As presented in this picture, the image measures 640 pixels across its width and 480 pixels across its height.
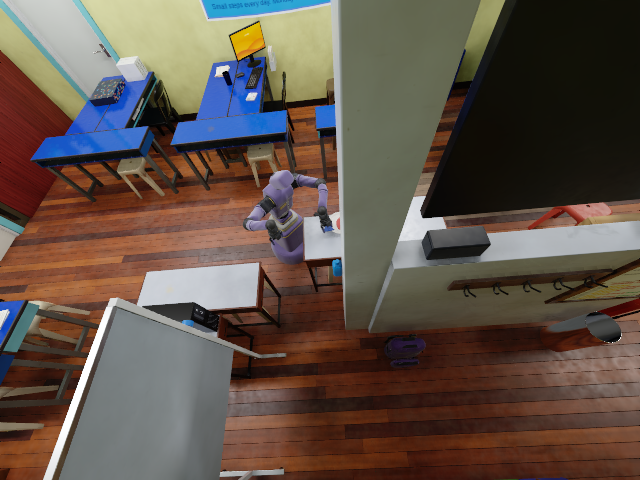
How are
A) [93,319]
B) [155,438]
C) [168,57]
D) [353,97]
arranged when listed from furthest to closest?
[168,57] > [93,319] > [155,438] > [353,97]

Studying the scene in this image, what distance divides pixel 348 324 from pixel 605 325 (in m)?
1.772

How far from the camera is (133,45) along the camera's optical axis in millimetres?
3214

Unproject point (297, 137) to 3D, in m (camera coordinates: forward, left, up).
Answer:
(3.664, 0.317, 1.442)

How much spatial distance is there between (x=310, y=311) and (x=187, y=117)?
11.930 feet

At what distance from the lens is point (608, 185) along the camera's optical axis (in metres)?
0.814

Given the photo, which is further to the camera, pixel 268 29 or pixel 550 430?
pixel 268 29

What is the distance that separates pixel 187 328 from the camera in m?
1.217

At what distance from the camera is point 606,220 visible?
114.4 cm

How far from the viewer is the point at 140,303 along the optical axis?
1.808 metres

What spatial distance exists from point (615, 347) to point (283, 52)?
4506 millimetres

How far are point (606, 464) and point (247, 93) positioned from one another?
438.0cm

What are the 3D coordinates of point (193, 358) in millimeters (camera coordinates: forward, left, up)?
(1255, 610, -571)

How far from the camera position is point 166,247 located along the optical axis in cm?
293.3

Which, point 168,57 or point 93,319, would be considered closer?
point 93,319

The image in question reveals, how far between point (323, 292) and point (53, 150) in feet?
10.621

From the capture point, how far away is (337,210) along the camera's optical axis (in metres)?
2.975

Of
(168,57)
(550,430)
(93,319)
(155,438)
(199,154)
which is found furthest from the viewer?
(168,57)

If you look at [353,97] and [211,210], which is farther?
[211,210]

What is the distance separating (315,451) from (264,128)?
2831 mm

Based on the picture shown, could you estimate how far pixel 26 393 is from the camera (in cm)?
207.2

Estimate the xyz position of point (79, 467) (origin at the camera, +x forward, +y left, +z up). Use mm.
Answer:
(690, 637, -603)

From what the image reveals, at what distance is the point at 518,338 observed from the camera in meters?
2.160
